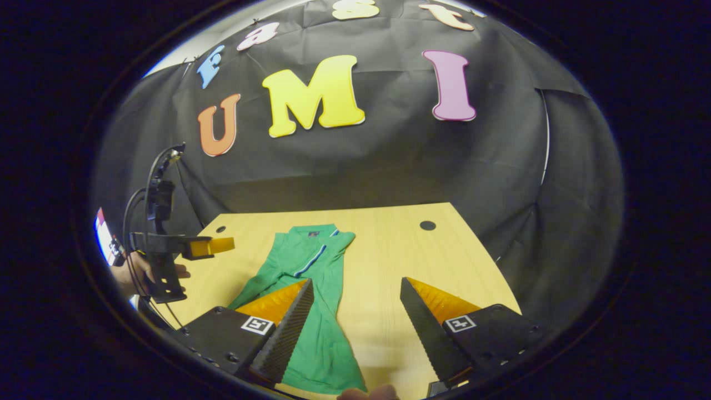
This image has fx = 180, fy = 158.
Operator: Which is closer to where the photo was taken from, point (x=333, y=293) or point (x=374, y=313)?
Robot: Point (x=374, y=313)
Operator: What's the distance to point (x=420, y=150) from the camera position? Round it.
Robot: 53 cm
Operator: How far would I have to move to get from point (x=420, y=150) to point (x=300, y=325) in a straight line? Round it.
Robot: 59 cm
